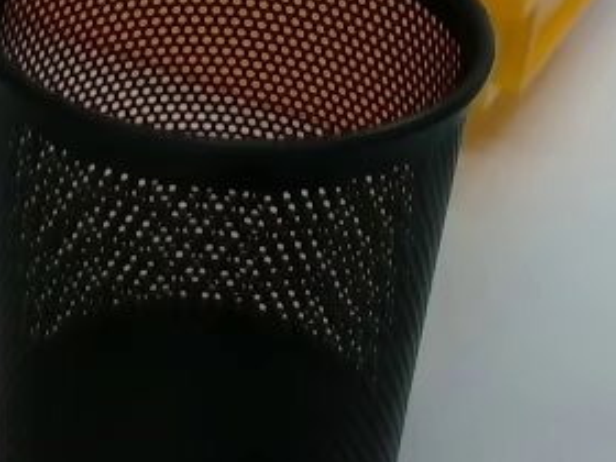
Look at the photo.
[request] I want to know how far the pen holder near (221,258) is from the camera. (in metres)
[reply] 0.196 metres
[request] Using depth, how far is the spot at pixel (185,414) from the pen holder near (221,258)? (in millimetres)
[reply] 33 millimetres
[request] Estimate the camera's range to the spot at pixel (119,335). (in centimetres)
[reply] 20.9 centimetres
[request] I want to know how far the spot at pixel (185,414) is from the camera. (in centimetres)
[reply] 21.6 centimetres
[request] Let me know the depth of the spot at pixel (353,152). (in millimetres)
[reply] 186 millimetres
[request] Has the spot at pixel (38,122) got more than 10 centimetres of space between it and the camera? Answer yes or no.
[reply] yes
